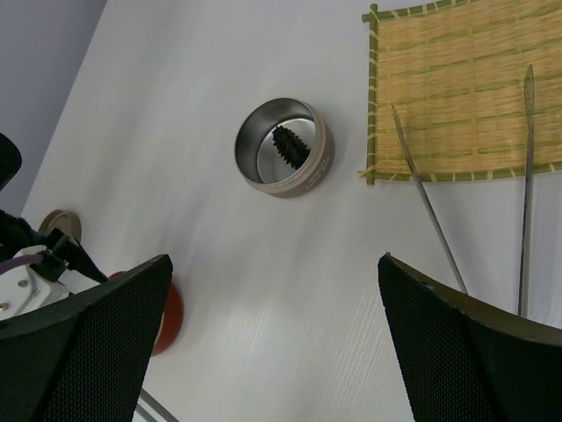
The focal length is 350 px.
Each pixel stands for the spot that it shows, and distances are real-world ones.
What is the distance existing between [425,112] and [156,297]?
0.342 metres

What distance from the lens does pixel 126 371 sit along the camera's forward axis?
0.105 meters

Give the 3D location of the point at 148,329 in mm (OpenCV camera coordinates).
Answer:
(-48, 41, 123)

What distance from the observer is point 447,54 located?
0.370 meters

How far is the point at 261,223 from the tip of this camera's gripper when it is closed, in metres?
0.294

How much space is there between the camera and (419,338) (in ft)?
0.349

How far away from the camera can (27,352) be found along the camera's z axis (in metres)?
0.064

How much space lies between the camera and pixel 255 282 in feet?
1.406

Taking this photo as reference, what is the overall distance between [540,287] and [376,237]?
148mm

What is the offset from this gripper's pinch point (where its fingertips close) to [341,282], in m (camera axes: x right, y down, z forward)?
(0.070, 0.055, 0.228)

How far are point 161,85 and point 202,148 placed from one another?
0.579 ft

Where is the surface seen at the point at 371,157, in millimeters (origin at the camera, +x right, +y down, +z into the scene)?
(98, -61, 371)

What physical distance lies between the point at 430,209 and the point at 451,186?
0.031 m

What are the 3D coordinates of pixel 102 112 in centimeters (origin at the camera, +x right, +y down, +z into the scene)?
(-35.3, -20.0, 67.5)

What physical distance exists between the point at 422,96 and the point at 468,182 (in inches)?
4.26

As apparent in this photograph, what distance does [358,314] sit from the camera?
36.1 centimetres

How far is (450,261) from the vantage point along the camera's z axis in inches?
12.91

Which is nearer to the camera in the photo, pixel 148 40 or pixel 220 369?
pixel 220 369

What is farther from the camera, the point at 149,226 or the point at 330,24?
the point at 149,226

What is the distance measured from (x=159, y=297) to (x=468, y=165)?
1.040ft

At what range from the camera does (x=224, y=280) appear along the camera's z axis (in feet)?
1.481

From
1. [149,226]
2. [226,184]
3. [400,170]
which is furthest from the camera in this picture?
[149,226]

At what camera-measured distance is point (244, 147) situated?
0.433m

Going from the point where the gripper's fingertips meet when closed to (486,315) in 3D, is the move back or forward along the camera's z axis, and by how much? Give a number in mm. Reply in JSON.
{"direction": "back", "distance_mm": 65}

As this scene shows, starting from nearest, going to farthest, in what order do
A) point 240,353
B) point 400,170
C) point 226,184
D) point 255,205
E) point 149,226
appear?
point 400,170 → point 240,353 → point 255,205 → point 226,184 → point 149,226

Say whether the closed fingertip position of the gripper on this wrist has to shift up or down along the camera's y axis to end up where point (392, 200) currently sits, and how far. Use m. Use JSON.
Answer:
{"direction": "up", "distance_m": 0.034}
